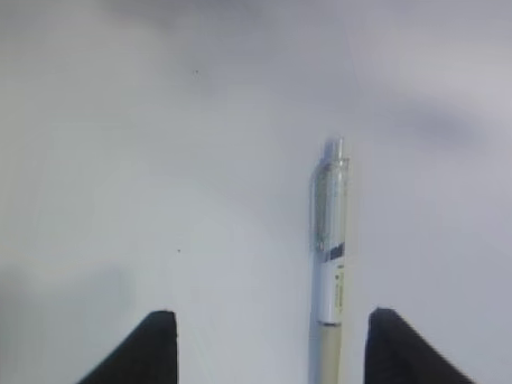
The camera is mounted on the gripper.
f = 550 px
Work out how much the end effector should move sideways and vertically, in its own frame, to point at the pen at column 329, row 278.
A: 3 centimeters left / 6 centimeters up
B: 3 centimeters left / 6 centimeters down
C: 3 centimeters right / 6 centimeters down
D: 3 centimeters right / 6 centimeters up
C
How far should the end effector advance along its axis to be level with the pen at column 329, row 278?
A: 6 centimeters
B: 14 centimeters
B
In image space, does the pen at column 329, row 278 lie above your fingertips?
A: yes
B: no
A
